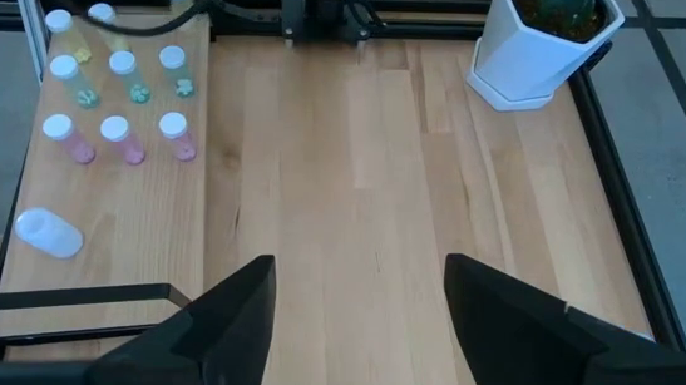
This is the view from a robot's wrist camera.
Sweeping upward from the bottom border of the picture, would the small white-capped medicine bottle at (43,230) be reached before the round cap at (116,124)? Yes.
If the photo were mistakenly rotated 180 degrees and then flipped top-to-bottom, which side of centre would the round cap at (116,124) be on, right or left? Right.
